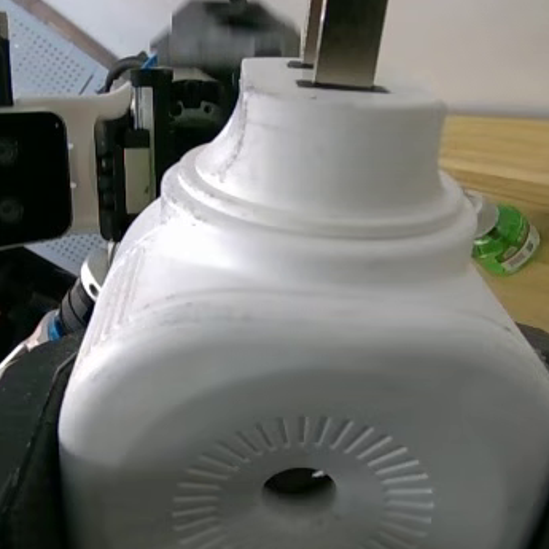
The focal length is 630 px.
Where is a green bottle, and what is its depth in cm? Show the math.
Pixel: (505, 245)
Opposite edges: (501, 204), (509, 273)
Size in the image = √((509 - 501)² + (273 - 204)²) = 69 px
Physical size ≈ 4.9 cm
Depth = focal length · physical size / size in the image = 630 · 4.9 / 69 = 44.7 cm
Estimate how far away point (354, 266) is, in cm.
6.4
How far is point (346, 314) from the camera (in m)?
0.062
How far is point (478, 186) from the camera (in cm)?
50.5
